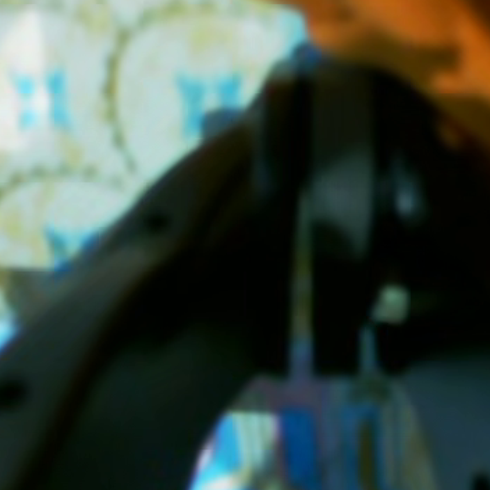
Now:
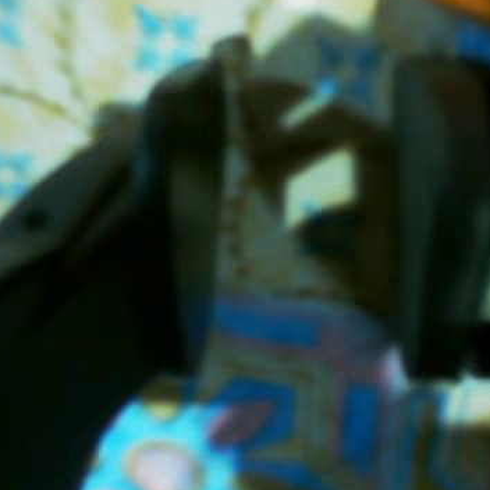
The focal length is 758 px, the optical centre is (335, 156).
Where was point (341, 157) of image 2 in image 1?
hidden
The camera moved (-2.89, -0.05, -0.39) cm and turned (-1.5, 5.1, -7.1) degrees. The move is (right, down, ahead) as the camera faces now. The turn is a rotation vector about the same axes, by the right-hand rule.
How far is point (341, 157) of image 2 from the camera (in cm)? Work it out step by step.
In image 1: hidden, so can't triangulate
Estimated depth ≈ 12.4 cm
